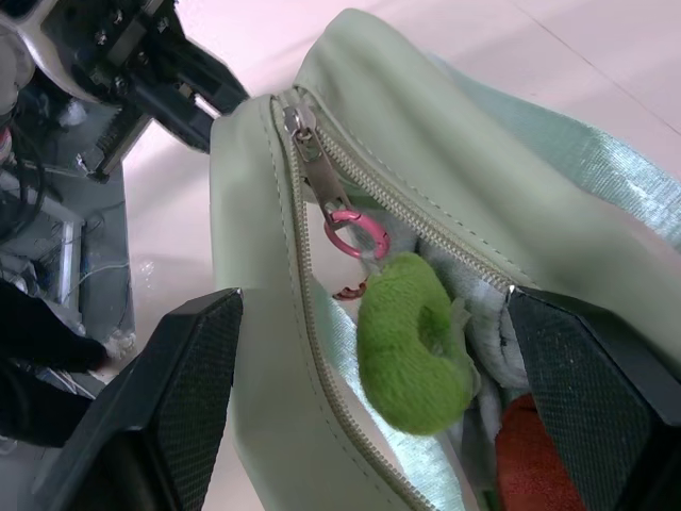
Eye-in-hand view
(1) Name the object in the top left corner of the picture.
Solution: part of a robot arm or gripper
(2) Are the camera and the green plush keychain @ (413, 346) less than 50 mm apart? (yes/no)
Solution: no
(3) The spot at (150, 109) or the spot at (396, 327): which one is nearer the camera?
Solution: the spot at (396, 327)
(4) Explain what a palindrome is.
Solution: A palindrome is a word or phrase that reads the same forwards and backwards.
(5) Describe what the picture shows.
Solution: Two dark gripper fingers reach toward an open, pale green zippered bag holding soft, fuzzy items on a light surface.
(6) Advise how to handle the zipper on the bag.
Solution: Hold the fabric steady and pull the slider gently along the teeth, keeping loose cloth out of the way.
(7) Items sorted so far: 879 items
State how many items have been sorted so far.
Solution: 879 items
